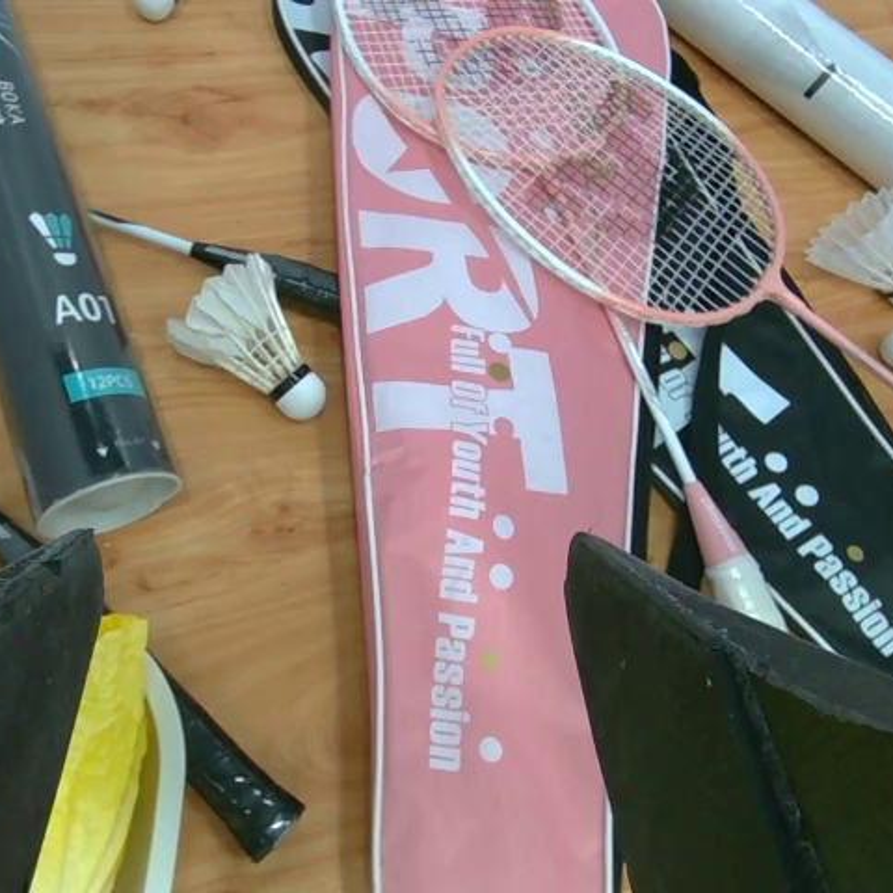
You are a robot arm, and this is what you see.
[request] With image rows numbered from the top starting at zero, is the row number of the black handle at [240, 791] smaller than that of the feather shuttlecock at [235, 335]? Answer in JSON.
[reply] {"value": "no"}
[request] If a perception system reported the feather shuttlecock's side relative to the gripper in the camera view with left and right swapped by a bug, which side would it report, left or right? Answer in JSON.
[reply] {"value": "right"}
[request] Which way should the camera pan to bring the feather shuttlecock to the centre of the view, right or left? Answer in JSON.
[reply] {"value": "left"}
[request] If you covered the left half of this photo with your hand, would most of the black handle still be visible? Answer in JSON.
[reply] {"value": "no"}
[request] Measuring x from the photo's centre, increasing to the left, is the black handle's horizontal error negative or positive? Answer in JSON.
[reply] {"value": "positive"}
